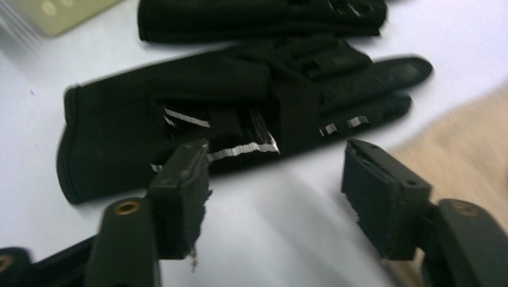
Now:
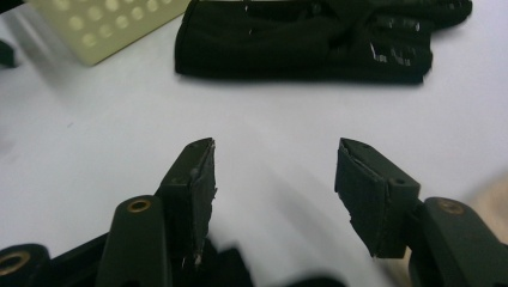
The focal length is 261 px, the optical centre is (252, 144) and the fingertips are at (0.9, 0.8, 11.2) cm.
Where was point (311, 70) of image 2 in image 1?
[273, 27]
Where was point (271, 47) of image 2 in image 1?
[233, 6]
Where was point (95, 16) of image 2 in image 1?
out of view
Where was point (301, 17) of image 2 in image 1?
out of view
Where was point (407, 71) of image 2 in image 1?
[366, 23]
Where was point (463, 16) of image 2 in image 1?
out of view
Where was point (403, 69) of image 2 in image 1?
[360, 22]
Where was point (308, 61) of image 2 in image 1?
[269, 17]
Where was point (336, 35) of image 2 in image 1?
out of view
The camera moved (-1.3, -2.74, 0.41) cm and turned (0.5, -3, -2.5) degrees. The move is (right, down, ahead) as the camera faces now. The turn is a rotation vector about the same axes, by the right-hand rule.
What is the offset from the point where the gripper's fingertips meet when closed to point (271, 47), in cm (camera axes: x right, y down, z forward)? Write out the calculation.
Match in image 1: (233, 6)
Lens distortion: small
Without the rotation = (233, 6) rotated by (-0.5, 3, 2.5) degrees = (253, 9)
Parallax in y = 9 - 47 = -38 px
Pixels from centre = 9 - 144 = -135 px
Depth = (focal length × move down - pixels from centre × move ahead) / parallax = (261 × (-2.74) - (-135) × 0.41) / (-38) = (-715.14 - (-55.35)) / (-38) = -659.79 / (-38) = 17.4 cm
Right of the camera = (x - centre x) × depth / focal length = (271 - 252) × 17.4 / 261 = 1.3 cm
Down from the camera = (y - centre y) × depth / focal length = (47 - 144) × 17.4 / 261 = -6.5 cm
From the fingertips = (right, down, depth) - fingertips = (1.3, -6.5, 17.4) - (0.9, 0.8, 11.2) = (0.4, -7.3, 6.2) cm
Would closing now pinch that exact spot? no
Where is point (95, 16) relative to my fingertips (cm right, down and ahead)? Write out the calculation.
Match in image 1: out of view, so can't triangulate
Depth by eye ≈ 19.4 cm
Right of the camera ≈ -11.9 cm
Down from the camera ≈ -9.7 cm
From the fingertips = (right, down, depth) - fingertips = (-11.9, -9.7, 19.4) - (0.9, 0.8, 11.2) = (-12.8, -10.5, 8.2) cm
Would closing now pinch that exact spot? no
